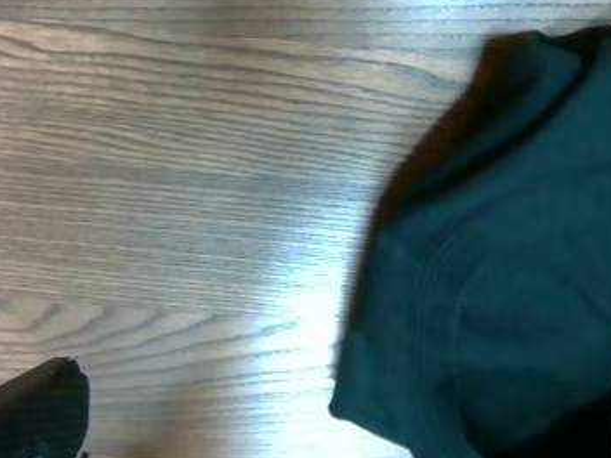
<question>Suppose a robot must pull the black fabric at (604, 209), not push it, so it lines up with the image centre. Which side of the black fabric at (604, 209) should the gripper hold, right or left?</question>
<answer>Left.</answer>
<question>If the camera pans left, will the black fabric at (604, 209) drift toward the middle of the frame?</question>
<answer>No.</answer>
